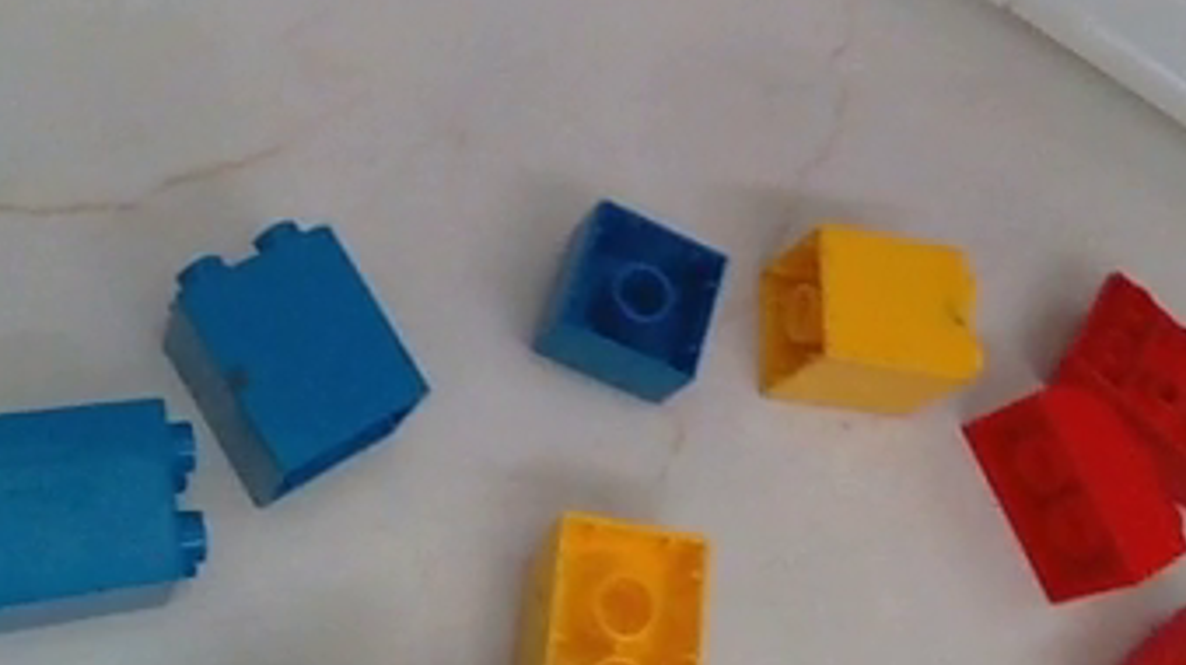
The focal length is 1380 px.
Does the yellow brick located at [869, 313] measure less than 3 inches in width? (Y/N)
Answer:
Y
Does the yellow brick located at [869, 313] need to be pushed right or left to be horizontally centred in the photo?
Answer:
left
